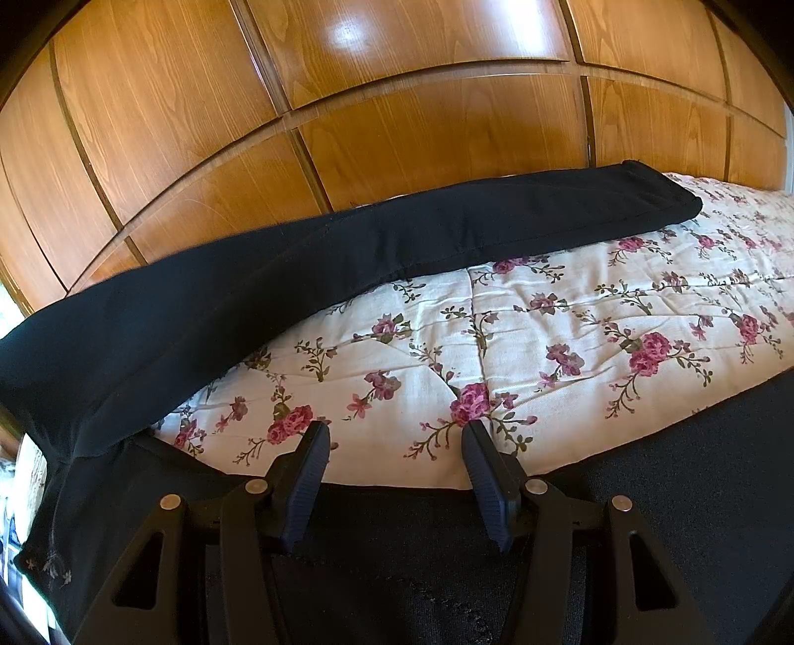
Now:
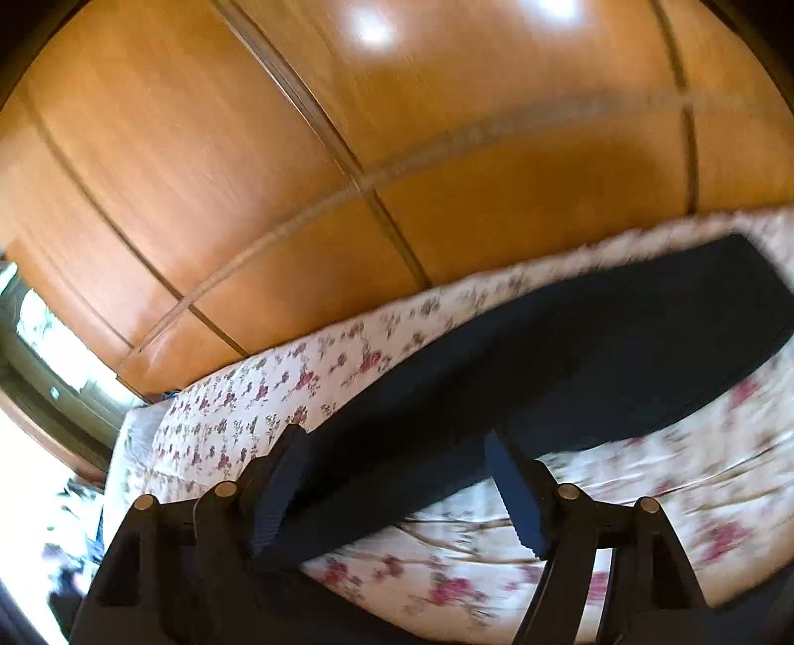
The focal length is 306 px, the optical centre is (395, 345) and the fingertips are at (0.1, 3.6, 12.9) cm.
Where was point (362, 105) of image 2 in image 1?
[302, 58]
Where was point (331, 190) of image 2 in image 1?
[263, 126]
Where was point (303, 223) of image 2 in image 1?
[236, 154]
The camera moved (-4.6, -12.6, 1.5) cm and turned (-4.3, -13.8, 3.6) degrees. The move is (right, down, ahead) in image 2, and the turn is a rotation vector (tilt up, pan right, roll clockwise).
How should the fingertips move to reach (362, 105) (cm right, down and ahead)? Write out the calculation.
Same point in image 1: (302, 58)
Lens distortion: too large to triangulate
Estimated depth ≈ 20.2 cm
Right of the camera ≈ -2.8 cm
Down from the camera ≈ -20.5 cm
From the fingertips = (right, down, depth) − fingertips = (-2.8, -20.5, 20.2) − (0.1, 3.6, 12.9) = (-2.9, -24.1, 7.3) cm
Between the fingers? no
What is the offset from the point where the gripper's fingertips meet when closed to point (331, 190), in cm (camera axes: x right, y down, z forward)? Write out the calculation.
Same point in image 1: (263, 126)
Lens distortion: too large to triangulate
Estimated depth ≈ 27.1 cm
Right of the camera ≈ -6.3 cm
Down from the camera ≈ -15.4 cm
From the fingertips = (right, down, depth) − fingertips = (-6.3, -15.4, 27.1) − (0.1, 3.6, 12.9) = (-6.4, -19.0, 14.2) cm
Between the fingers? no
